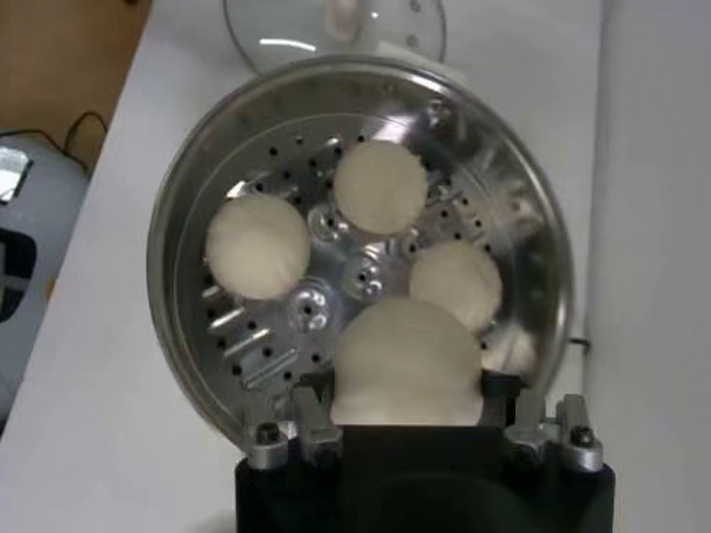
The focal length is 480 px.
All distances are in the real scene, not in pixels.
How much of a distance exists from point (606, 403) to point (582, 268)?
0.172m

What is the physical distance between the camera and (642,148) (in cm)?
57.5

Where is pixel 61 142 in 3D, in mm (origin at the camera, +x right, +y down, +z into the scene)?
(-710, -300, 1190)

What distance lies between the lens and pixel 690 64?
529mm

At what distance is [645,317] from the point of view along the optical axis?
0.510m

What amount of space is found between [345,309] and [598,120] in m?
0.516

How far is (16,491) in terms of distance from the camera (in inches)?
16.98

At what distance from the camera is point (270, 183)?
0.382 meters

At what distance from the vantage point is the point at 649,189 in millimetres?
549

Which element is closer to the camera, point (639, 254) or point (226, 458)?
point (226, 458)

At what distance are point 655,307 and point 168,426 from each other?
523mm

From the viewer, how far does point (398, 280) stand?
0.387 m

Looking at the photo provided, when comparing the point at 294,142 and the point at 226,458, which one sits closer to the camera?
the point at 294,142

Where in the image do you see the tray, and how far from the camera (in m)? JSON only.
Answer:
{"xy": [280, 341], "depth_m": 0.358}

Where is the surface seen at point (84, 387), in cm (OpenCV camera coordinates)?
(-25.3, 11.3, 45.8)

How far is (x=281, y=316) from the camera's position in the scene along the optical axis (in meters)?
0.361

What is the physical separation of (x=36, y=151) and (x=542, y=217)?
3.328 feet

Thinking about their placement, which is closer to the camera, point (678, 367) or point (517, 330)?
point (517, 330)
